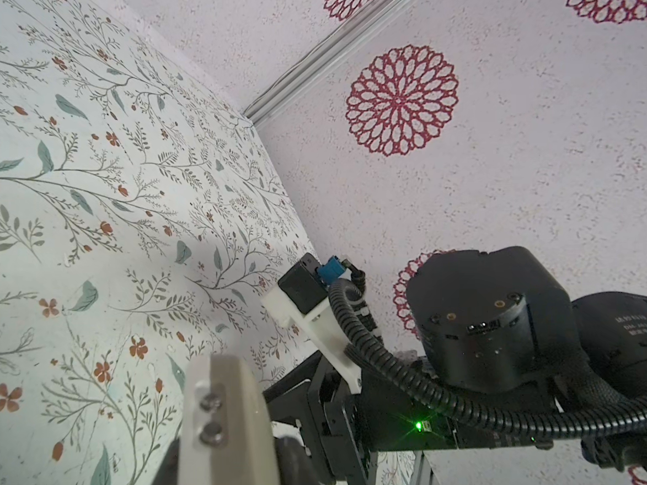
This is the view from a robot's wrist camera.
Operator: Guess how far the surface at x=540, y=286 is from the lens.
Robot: 210 millimeters.
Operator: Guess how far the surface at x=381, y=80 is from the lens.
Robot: 825 millimeters.
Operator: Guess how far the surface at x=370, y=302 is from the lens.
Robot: 801 millimeters.
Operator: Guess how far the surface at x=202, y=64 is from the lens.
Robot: 689 millimeters.
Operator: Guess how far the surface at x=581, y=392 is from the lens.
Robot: 229 millimeters.
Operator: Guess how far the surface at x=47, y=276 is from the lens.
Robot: 199 millimeters.
